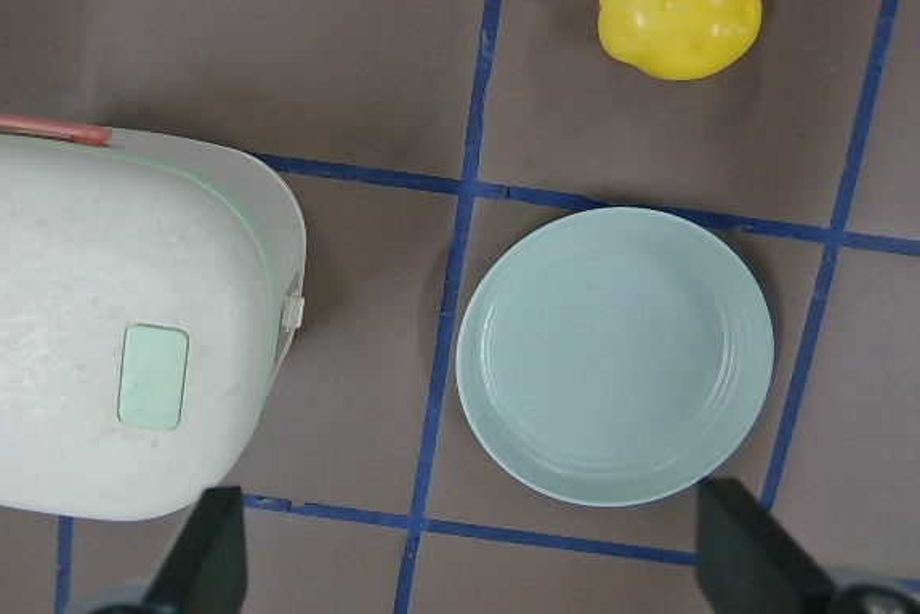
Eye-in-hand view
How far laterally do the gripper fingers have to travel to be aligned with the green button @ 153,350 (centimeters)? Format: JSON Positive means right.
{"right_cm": -11.9}
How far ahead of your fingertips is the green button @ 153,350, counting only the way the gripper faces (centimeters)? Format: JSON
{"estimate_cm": 14.8}
